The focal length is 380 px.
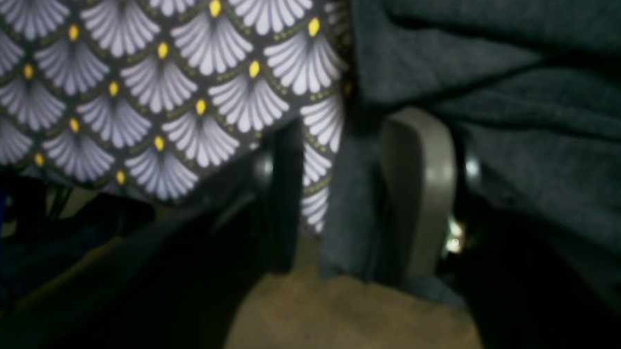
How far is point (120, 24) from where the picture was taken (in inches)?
6.34

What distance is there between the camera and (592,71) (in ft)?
0.374

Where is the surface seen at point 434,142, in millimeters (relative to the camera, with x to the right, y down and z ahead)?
(29, -7, 84)

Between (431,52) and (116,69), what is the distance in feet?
0.424

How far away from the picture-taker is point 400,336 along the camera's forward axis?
106.0cm

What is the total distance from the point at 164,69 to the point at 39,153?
0.076 meters

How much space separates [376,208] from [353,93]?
0.047m

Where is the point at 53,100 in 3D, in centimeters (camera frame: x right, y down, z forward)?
(-11.1, -3.3, 17.8)

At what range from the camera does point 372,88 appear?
0.409 feet

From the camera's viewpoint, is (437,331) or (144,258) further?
(437,331)

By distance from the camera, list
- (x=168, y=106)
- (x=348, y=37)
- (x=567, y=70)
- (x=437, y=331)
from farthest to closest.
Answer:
(x=437, y=331), (x=168, y=106), (x=348, y=37), (x=567, y=70)

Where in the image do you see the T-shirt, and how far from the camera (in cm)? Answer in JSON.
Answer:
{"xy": [600, 119], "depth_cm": 11.8}

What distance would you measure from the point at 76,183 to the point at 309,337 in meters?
1.076

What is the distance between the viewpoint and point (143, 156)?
0.176m

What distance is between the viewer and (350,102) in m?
0.148

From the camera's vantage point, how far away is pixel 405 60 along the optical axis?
124 millimetres

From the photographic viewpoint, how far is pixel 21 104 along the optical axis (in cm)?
18.2
